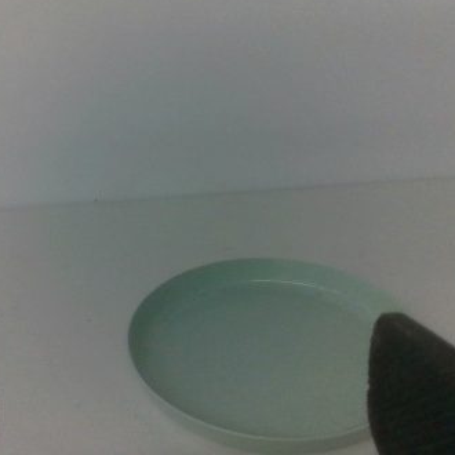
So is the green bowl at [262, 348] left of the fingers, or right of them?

Right.

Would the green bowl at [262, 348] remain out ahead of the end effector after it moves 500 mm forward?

No.

